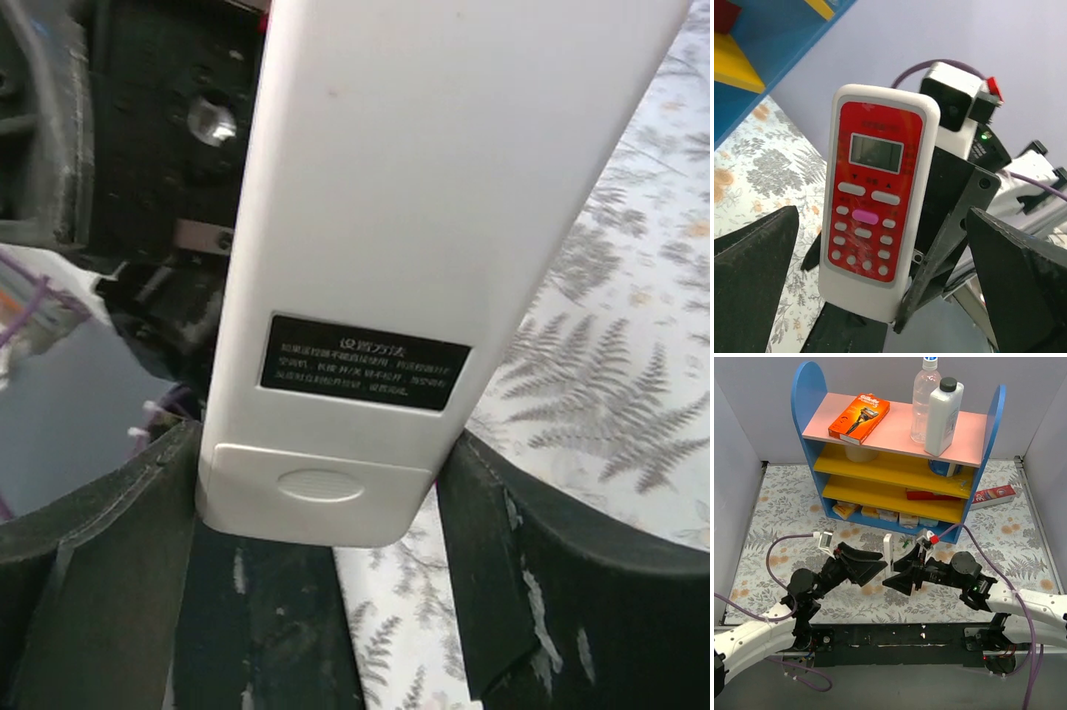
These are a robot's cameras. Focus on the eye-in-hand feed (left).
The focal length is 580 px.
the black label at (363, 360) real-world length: 38 millimeters
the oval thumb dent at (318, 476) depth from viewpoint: 128 millimeters
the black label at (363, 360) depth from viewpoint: 113 millimeters
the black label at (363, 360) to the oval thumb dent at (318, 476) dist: 31 millimeters
